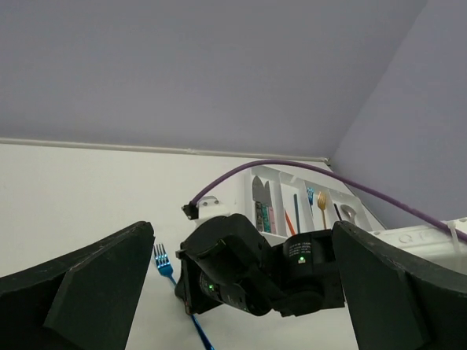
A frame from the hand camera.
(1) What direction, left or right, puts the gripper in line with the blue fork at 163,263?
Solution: Left.
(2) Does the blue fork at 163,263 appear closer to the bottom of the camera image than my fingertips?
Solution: Yes.
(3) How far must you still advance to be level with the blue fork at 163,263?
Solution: About 0.158 metres.
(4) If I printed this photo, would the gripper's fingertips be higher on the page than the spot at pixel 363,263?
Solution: Yes.
